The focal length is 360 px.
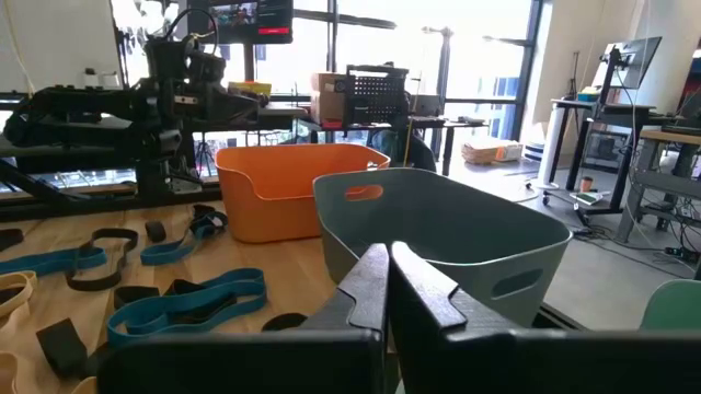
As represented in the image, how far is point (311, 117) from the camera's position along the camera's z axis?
8.451 feet

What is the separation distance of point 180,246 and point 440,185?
38.2cm

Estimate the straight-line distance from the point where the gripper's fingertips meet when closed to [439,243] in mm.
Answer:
407

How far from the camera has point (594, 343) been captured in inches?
1.36

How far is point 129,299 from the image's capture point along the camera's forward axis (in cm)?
37.7

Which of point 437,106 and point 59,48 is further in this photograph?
point 437,106

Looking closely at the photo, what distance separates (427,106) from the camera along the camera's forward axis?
2.923m

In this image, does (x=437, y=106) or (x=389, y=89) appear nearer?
(x=389, y=89)

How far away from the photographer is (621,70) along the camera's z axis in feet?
9.346

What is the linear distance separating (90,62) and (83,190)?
1.225 metres

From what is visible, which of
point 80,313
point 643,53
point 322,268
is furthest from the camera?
point 643,53

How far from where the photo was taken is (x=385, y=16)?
3.686m

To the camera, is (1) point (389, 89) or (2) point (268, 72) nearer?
(1) point (389, 89)

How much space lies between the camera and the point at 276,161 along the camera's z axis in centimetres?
67.6

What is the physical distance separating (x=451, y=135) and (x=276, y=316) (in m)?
3.233

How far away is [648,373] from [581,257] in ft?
9.371

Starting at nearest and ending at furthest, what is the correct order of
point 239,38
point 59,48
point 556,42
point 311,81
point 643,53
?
point 239,38 < point 59,48 < point 311,81 < point 643,53 < point 556,42

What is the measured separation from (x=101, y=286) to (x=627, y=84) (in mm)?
3553

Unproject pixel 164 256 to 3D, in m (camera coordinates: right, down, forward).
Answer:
(-0.255, 0.078, 0.470)

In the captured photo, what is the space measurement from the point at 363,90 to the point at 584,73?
148.83 inches

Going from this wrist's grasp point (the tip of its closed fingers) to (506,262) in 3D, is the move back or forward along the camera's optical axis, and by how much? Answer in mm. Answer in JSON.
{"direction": "forward", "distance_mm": 160}

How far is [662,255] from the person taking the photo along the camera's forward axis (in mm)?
2508

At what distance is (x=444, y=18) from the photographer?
3.977m

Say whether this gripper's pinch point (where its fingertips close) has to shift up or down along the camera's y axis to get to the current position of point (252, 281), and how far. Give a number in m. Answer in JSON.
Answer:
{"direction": "down", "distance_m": 0.078}

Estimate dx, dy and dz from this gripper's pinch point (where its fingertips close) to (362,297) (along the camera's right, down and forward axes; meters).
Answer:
(-0.009, 0.001, -0.040)

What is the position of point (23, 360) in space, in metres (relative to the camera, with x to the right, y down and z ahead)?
(-0.287, 0.140, 0.304)

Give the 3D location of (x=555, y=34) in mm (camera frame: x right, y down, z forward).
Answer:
(2519, -2073, 4449)
